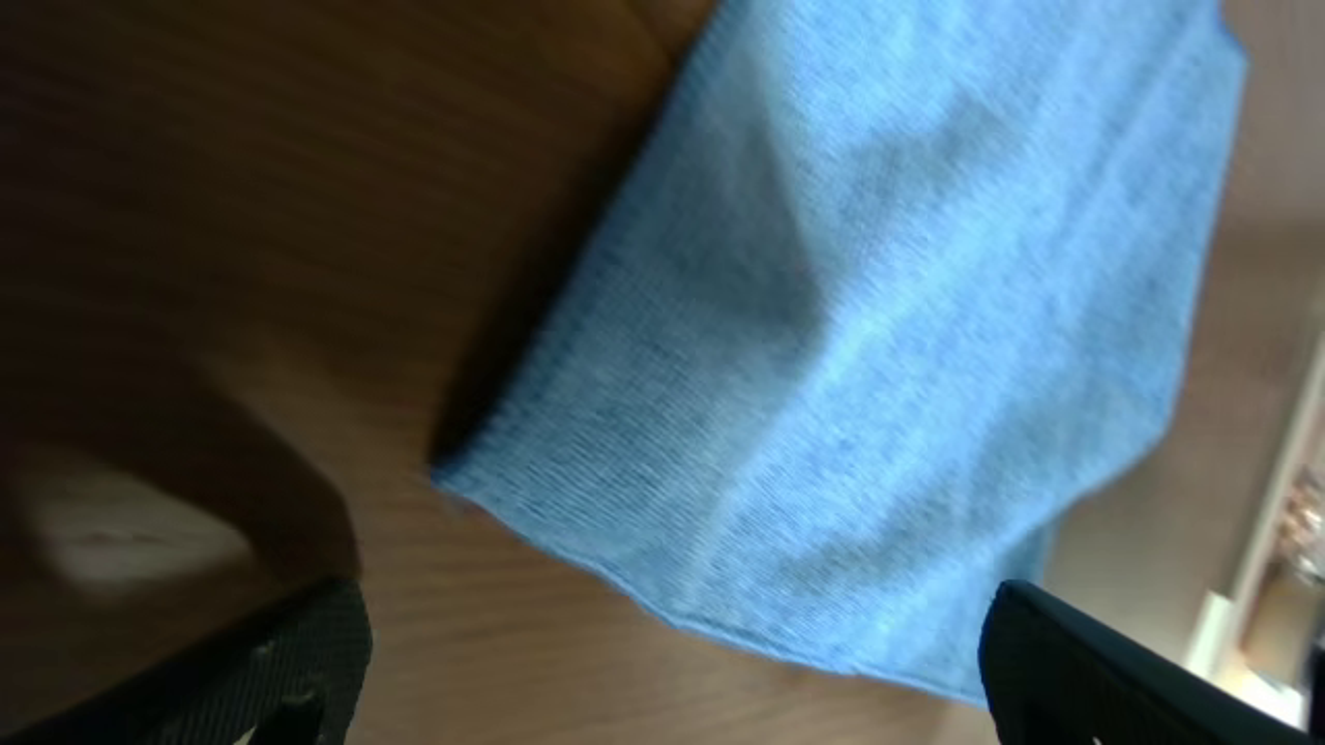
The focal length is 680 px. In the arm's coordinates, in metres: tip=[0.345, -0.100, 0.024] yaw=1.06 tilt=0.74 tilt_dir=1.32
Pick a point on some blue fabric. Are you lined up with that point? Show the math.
Blue fabric: pixel (854, 365)
Where the gripper would land if it went straight down: (530, 518)
Error right in the picture ≈ 0.093 m
Error up in the picture ≈ 0.013 m
Picture right, in the arm's axes = (cos(yaw), sin(yaw)) = (cos(1.06), sin(1.06)) = (0.489, 0.872)
Picture up, in the arm's axes = (-sin(yaw), cos(yaw)) = (-0.872, 0.489)
Move = error right × picture right + error up × picture up = 0.093 × (0.489, 0.872) + 0.013 × (-0.872, 0.489) = (0.034, 0.087) m
Target = tip + move = (0.345, -0.100) + (0.034, 0.087) = (0.379, -0.013) m
Length of the move = √(0.034² + 0.087²) = 0.093 m
Lined up (within 0.02 m)? 0.093 ≥ 0.02, so no
